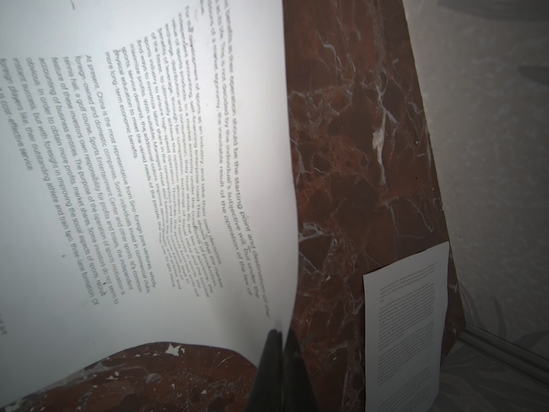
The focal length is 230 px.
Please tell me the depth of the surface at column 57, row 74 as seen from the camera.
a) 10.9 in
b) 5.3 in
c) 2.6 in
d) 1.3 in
b) 5.3 in
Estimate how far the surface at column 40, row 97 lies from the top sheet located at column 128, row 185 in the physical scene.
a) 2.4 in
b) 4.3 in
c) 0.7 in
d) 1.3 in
a) 2.4 in
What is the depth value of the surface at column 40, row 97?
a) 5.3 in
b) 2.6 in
a) 5.3 in
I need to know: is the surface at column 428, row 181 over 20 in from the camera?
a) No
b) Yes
a) No
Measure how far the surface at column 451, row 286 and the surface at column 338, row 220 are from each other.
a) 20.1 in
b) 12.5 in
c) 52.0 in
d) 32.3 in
b) 12.5 in
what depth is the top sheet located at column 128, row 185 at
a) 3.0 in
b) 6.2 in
b) 6.2 in
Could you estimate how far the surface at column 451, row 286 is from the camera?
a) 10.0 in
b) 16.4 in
b) 16.4 in
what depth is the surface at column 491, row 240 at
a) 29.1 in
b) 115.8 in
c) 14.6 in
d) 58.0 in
c) 14.6 in
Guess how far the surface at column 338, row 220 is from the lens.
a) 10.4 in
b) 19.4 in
a) 10.4 in
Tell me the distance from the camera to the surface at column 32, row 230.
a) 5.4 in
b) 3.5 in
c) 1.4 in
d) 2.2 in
a) 5.4 in
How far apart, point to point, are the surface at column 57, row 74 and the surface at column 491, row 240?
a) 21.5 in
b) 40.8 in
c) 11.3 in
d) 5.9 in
a) 21.5 in
